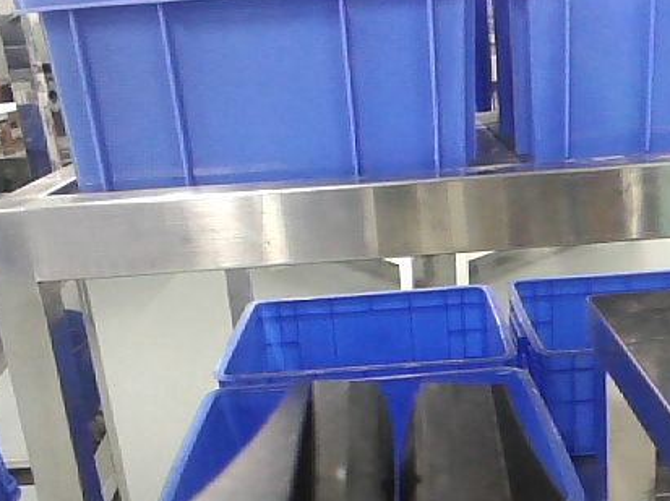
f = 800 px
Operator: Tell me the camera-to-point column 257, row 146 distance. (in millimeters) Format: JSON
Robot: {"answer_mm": 642}
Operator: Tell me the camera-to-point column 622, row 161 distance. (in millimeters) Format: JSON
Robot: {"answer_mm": 599}
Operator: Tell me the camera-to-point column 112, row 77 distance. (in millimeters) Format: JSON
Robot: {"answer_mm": 628}
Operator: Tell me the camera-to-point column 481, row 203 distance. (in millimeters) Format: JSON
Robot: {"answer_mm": 597}
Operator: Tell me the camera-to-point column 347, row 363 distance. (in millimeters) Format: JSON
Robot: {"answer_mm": 1415}
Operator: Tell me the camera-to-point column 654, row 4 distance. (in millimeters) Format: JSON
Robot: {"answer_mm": 605}
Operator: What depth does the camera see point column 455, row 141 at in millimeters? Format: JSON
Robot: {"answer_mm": 635}
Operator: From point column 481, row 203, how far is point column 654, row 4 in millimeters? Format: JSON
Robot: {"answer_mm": 203}
